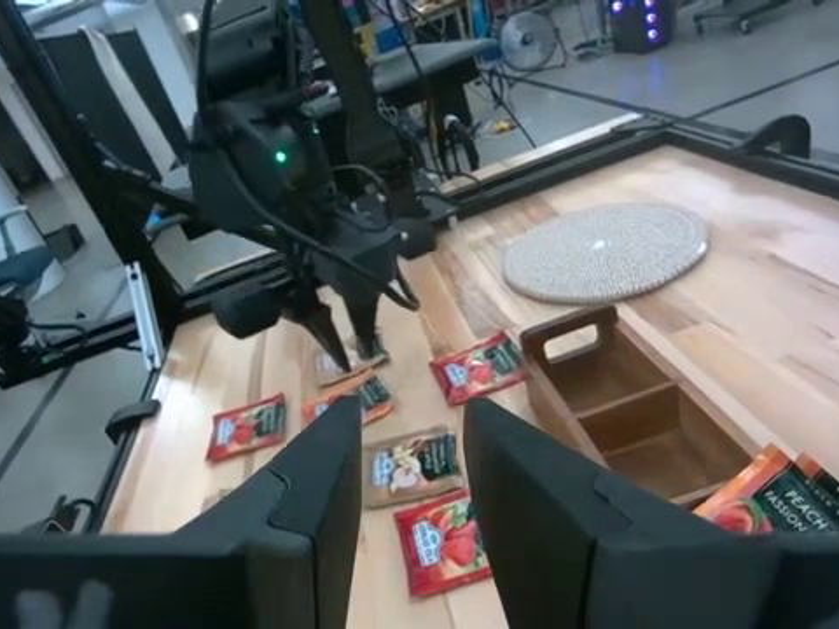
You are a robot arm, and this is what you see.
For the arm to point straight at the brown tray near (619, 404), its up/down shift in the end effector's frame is 4 inches down.
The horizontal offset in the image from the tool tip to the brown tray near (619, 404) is 6 inches right.
